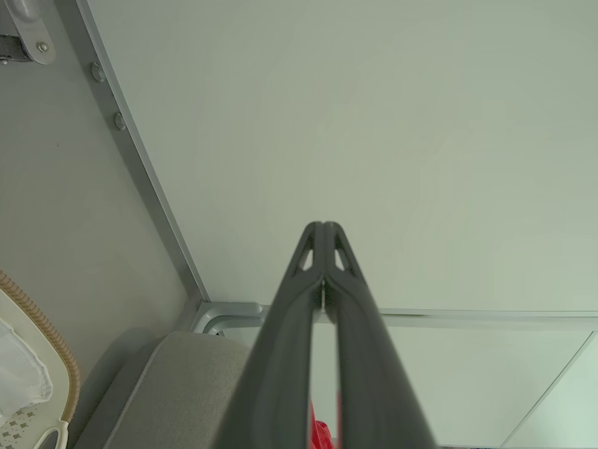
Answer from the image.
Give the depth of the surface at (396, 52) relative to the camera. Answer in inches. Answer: 18.1 in
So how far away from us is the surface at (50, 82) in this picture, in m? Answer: 0.509 m
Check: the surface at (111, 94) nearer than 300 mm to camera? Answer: no
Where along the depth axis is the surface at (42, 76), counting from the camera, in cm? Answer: 49.5 cm
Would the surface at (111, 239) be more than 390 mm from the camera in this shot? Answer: yes
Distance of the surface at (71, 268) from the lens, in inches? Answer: 22.0 in
